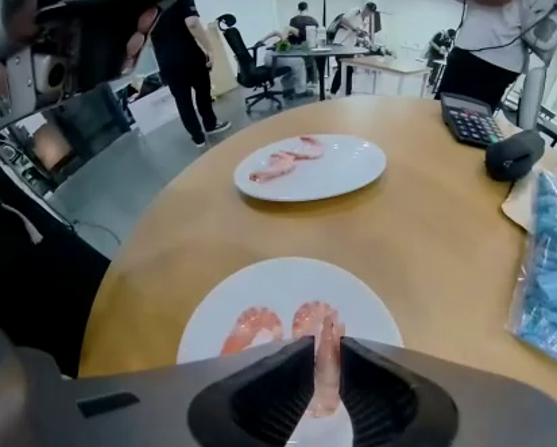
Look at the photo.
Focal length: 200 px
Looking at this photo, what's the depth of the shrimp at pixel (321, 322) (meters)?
0.127 m

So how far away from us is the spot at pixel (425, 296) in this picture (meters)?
0.122 m

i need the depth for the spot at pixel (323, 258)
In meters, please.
0.164 m

